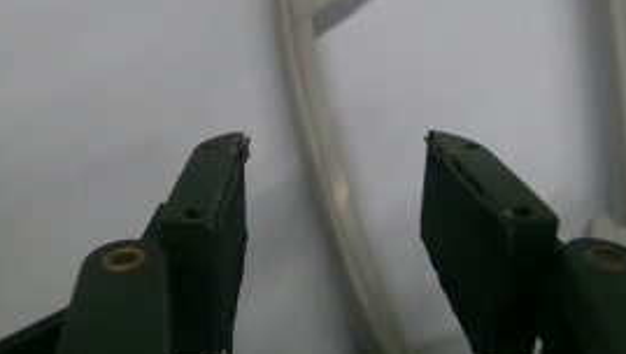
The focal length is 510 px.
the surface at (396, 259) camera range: 12.8 cm
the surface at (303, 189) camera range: 13.2 cm
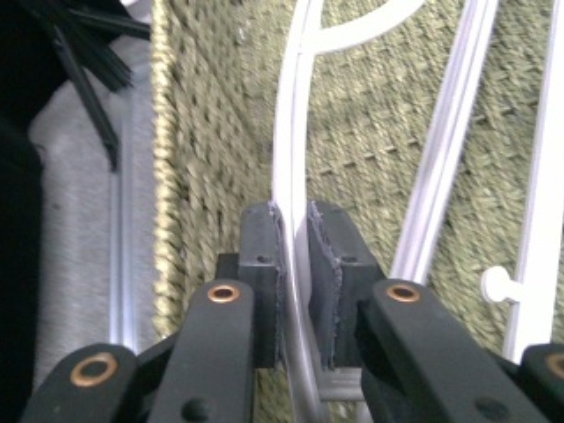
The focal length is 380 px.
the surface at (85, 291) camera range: 105.0 cm
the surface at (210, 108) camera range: 17.2 cm
